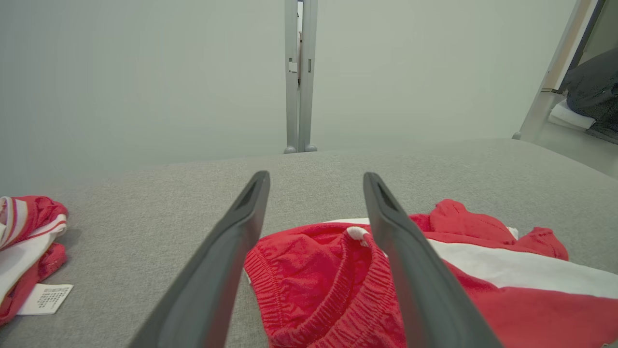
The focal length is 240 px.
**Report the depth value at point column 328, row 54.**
Around 64.3 cm.

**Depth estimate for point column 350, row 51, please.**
Around 65.3 cm.

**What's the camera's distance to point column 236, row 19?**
Around 55.2 cm.

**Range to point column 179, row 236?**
Around 24.8 cm.

